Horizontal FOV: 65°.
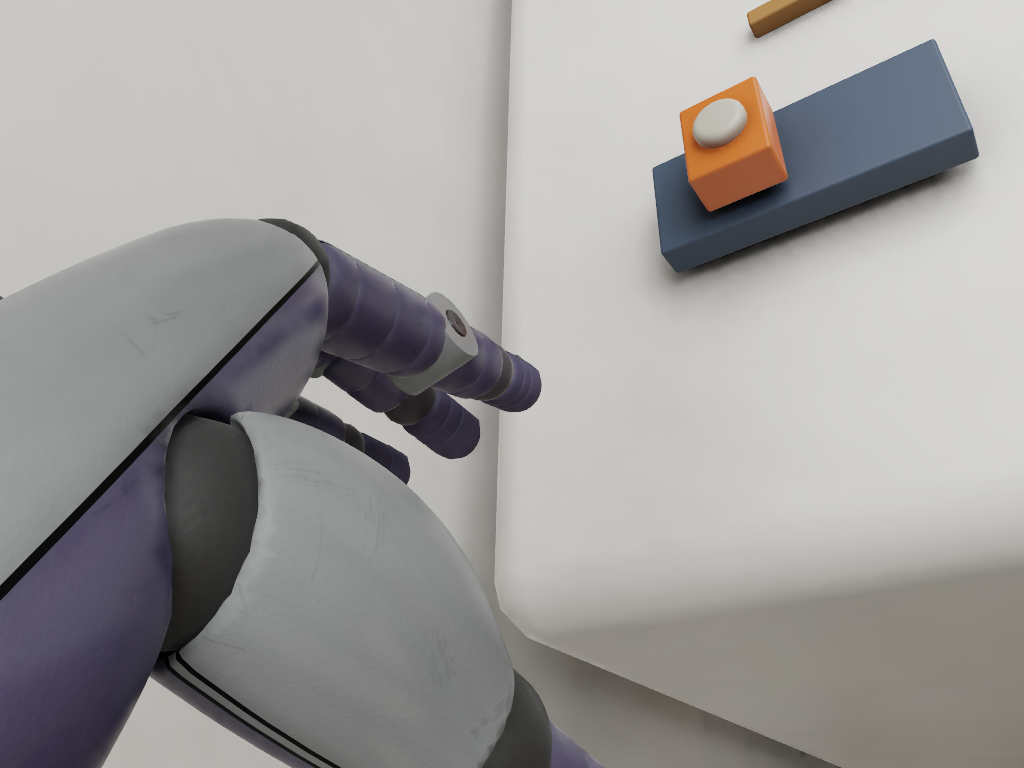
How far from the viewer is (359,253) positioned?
1.815 ft

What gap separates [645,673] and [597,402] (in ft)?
0.610

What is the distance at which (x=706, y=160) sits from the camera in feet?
1.361

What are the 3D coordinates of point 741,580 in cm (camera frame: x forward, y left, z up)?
(38.8, -11.1, -9.5)

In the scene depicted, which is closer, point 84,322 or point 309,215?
point 84,322

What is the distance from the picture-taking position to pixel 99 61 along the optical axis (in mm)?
415

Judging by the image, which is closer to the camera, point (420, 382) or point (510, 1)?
point (420, 382)

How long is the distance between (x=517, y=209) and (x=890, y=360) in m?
0.309

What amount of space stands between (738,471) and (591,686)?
0.317 meters

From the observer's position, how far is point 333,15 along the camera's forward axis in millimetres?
614

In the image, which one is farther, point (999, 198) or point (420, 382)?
point (999, 198)

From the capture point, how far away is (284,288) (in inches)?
4.34

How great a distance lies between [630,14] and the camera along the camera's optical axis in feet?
2.075

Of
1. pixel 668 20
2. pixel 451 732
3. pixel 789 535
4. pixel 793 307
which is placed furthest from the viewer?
pixel 668 20

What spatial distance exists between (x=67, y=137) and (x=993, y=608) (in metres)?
0.502

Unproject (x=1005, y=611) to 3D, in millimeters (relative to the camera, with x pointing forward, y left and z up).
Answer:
(393, -242, -111)

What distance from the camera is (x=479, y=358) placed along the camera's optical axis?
0.188 meters

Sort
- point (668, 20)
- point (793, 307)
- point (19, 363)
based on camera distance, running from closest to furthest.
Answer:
1. point (19, 363)
2. point (793, 307)
3. point (668, 20)

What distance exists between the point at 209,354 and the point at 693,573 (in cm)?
34.6

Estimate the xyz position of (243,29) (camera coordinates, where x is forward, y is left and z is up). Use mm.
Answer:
(519, 174, 230)

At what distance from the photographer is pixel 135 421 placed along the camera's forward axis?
0.242ft

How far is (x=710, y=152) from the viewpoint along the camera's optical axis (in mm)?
416

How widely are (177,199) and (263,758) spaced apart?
0.944ft
